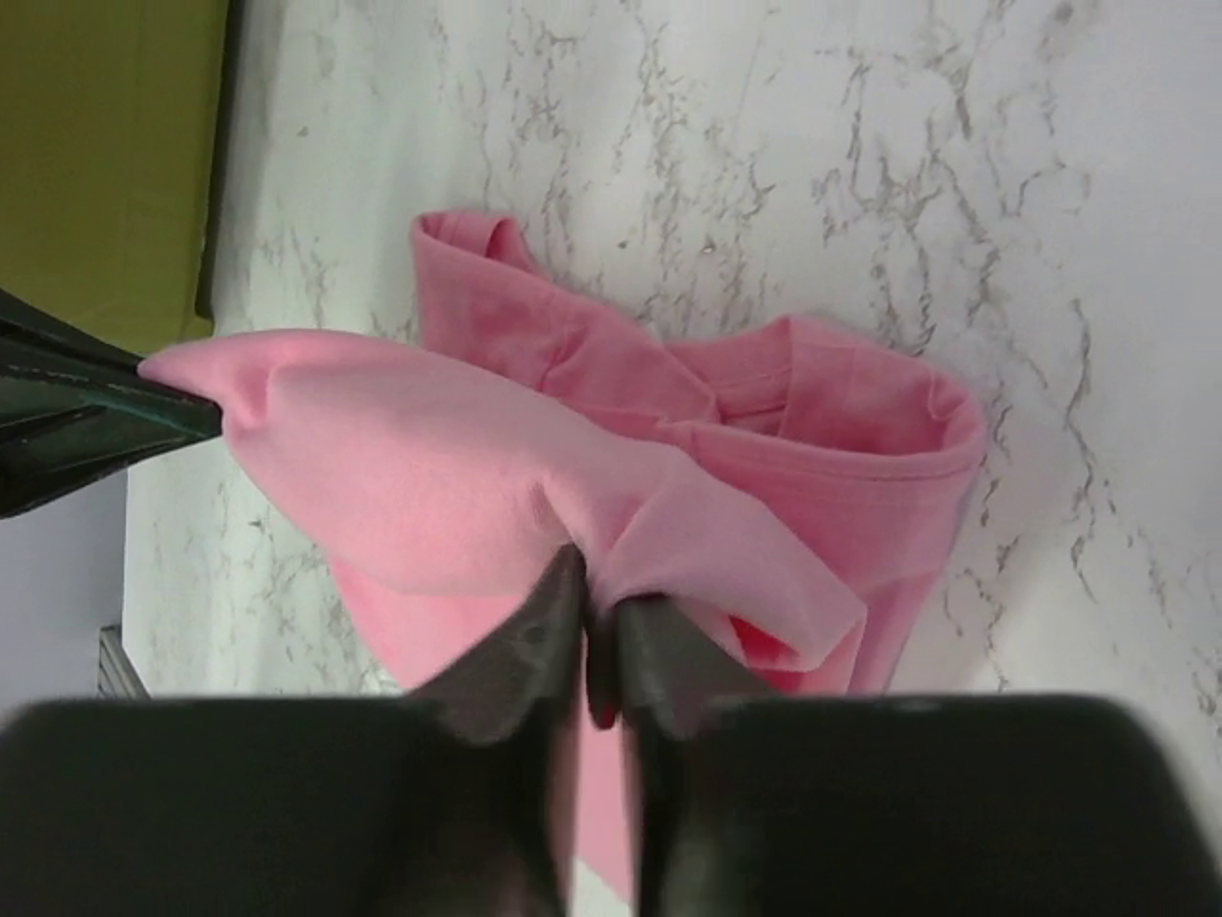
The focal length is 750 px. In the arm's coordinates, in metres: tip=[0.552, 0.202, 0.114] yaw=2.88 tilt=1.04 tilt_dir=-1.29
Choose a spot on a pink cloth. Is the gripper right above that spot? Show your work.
Pink cloth: pixel (440, 478)
Going straight down, the gripper lands at: (818, 519)
Offset right in the image ≈ -0.048 m
Offset up in the image ≈ 0.016 m
Image right, in the arm's axes = (cos(yaw), sin(yaw)) = (cos(2.88), sin(2.88)) = (-0.966, 0.259)
Image up, in the arm's axes = (-sin(yaw), cos(yaw)) = (-0.259, -0.966)
Move = offset right · image right + offset up · image up = -0.048 · (-0.966, 0.259) + 0.016 · (-0.259, -0.966) = (0.042, -0.028) m
New position = tip + move = (0.552, 0.202) + (0.042, -0.028) = (0.594, 0.174) m
Distance to move = √(0.042² + (-0.028)²) = 0.050 m
Lined up (within 0.02 m)? 0.050 ≥ 0.02, so no
